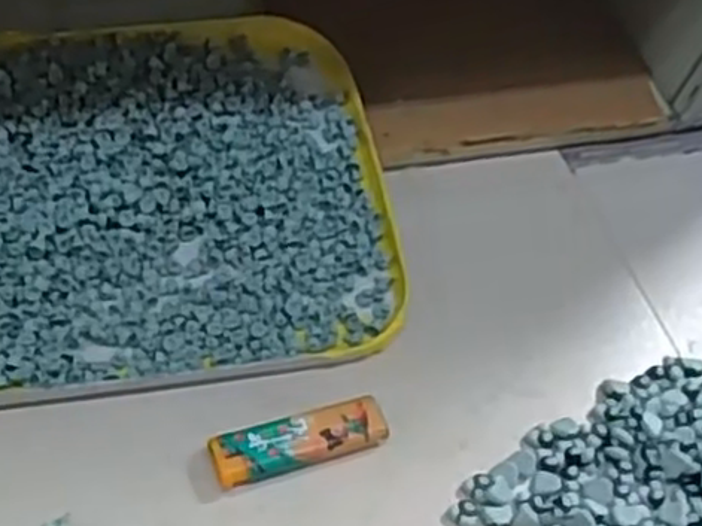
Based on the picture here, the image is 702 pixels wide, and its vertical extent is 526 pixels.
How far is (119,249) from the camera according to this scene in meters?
0.45

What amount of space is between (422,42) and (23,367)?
0.49 meters

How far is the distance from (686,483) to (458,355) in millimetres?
112

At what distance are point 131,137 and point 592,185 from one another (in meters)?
0.25

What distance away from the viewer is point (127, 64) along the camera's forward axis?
505 mm

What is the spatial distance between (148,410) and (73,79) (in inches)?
7.31

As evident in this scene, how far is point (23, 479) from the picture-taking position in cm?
38.7

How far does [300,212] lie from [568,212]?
150mm

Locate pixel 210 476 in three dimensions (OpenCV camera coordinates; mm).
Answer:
(-61, 93, 406)

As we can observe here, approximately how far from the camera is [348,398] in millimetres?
440

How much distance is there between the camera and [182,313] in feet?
1.46

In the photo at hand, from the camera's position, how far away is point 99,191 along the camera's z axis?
17.96 inches

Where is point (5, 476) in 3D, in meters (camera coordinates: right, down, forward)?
(-0.147, 0.091, 0.385)

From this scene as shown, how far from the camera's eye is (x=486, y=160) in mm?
561

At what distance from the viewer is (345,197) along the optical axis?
501 mm

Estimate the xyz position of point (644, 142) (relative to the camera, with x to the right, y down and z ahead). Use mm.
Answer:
(160, -65, 595)

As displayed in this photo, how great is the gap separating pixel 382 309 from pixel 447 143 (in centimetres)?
11.5

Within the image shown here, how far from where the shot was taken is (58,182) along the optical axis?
0.46 metres
